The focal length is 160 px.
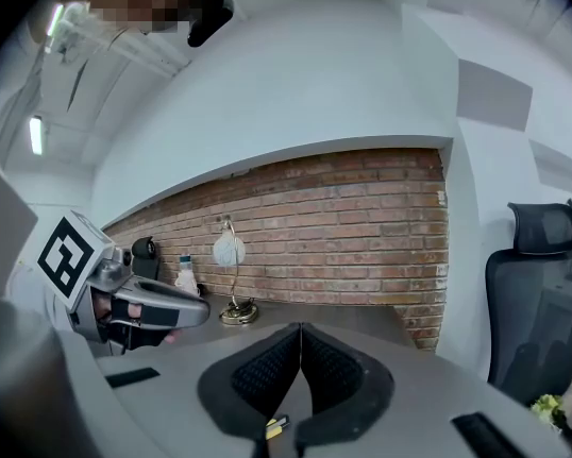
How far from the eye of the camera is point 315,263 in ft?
2.23

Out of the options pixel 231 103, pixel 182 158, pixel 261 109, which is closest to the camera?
pixel 261 109

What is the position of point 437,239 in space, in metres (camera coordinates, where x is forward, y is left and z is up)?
(0.489, -0.613, -0.031)

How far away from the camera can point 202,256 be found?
945 millimetres

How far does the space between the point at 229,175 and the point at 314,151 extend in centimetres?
50.4

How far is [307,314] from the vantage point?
0.58 m

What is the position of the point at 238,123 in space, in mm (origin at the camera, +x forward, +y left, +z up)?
(700, 233, 503)

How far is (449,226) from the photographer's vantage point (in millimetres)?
467

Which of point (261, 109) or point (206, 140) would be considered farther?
point (206, 140)

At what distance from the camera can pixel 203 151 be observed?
2.555 feet

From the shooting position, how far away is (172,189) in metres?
0.94

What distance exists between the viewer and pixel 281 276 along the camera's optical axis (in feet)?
2.42

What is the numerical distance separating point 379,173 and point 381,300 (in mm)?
539

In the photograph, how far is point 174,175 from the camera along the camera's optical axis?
0.87 metres

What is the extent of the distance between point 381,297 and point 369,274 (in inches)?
4.42

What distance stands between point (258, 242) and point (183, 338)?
0.51m

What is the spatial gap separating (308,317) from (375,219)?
1.560 ft

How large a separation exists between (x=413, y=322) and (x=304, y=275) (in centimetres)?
53.8

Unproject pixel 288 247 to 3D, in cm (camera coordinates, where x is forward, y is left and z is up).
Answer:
(73.2, -1.1, -8.3)

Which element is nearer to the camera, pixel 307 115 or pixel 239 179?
pixel 307 115

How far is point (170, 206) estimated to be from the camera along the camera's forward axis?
1.10 meters

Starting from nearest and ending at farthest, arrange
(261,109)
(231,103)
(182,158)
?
(261,109)
(231,103)
(182,158)

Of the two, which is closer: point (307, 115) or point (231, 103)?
point (307, 115)
